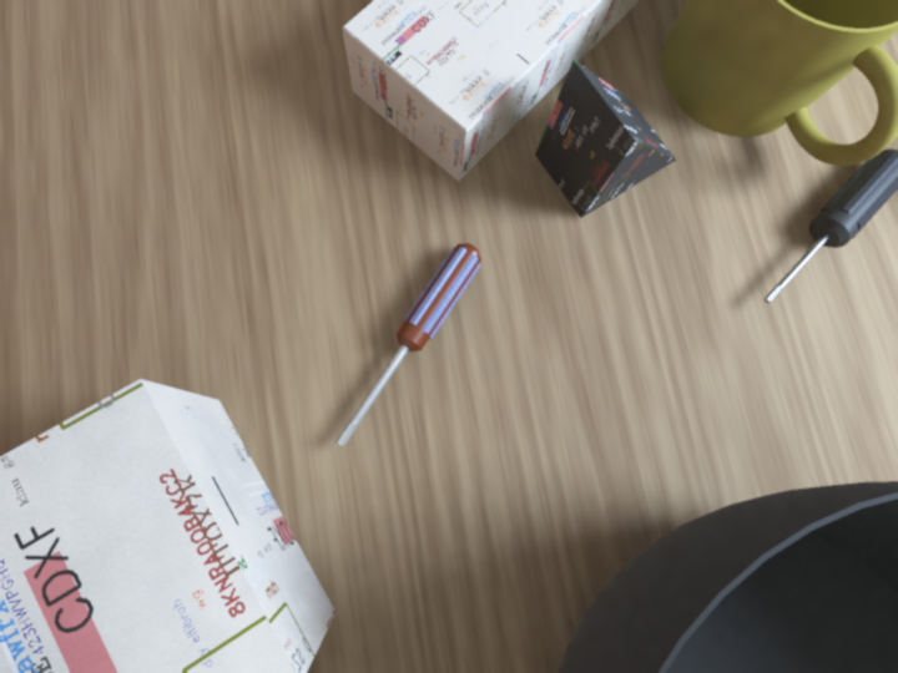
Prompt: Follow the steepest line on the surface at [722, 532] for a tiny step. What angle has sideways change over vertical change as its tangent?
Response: 4°

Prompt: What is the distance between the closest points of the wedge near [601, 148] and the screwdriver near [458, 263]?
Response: 0.06 meters

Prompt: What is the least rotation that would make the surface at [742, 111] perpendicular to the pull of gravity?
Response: 87°

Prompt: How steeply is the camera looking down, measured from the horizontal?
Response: 78°

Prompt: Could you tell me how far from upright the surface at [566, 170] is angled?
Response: 0°

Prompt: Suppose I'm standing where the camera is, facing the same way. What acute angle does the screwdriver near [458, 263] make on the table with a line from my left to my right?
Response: 57°

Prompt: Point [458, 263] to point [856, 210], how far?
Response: 0.20 meters

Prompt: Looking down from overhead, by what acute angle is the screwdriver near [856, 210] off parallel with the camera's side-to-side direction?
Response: 44°

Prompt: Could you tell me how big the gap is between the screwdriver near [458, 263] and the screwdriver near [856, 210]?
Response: 0.14 meters

